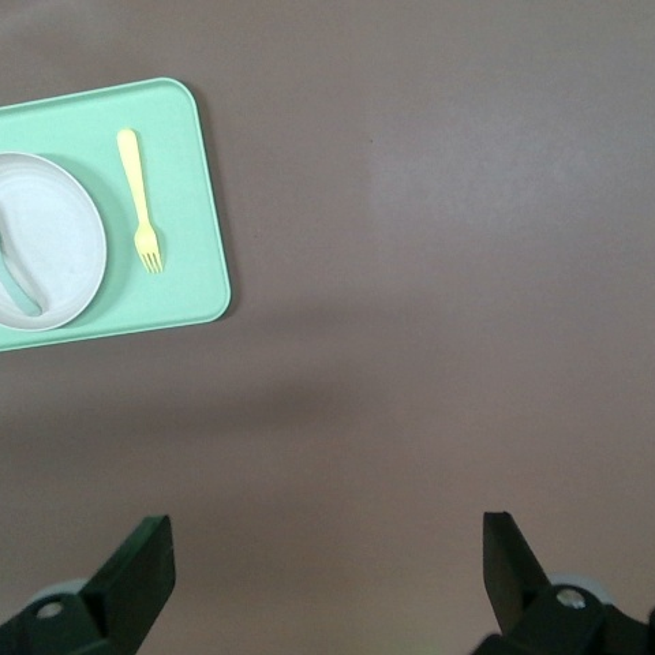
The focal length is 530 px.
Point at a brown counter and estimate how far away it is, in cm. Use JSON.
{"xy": [497, 273], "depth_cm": 57.7}
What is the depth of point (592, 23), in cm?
52.4
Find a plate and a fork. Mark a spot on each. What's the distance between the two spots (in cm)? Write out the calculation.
Plate: at (52, 246), depth ~ 60.1 cm
Fork: at (141, 198), depth ~ 58.4 cm
Gap across the image ~ 12.1 cm
Depth gap = 60.1 - 58.4 = 1.7 cm
Straight-line distance = sqrt(gap across the image**2 + depth gap**2) = sqrt(12.1**2 + 1.7**2) = 12.2 cm
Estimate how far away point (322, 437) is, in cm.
62.7
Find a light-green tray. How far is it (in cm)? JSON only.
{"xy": [191, 259], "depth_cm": 59.6}
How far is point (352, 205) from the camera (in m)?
0.575
